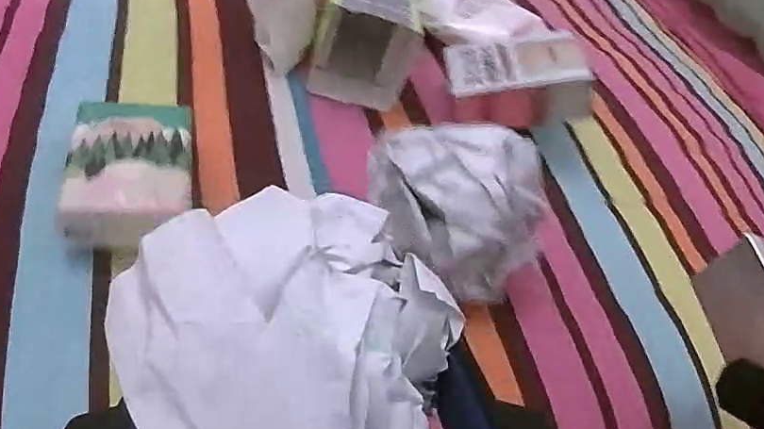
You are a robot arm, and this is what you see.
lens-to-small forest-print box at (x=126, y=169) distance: 217mm
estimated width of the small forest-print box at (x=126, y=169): 51mm
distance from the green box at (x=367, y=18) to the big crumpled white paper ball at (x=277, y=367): 237mm
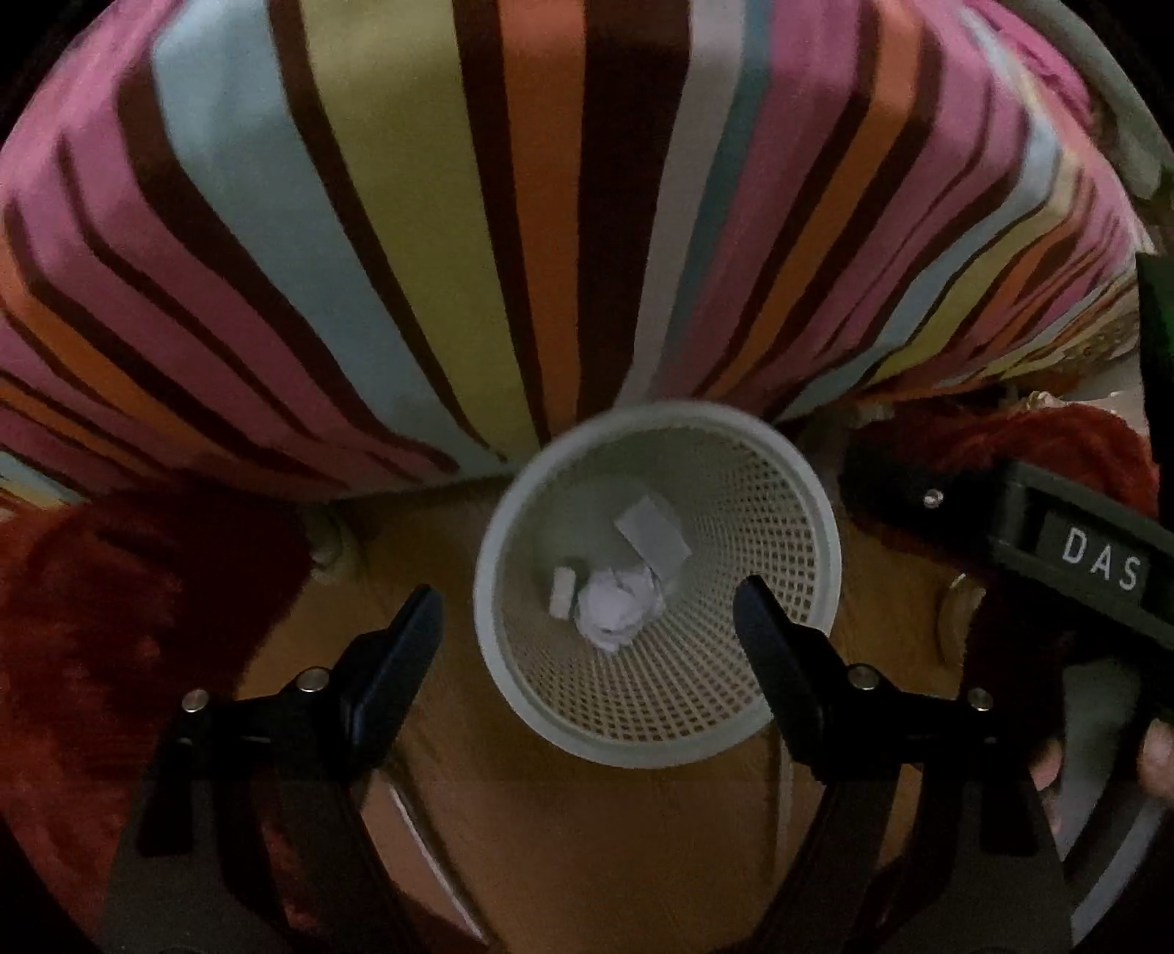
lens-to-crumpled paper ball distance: 405mm
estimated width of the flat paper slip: 49mm
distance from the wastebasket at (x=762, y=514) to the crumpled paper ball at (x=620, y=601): 151mm
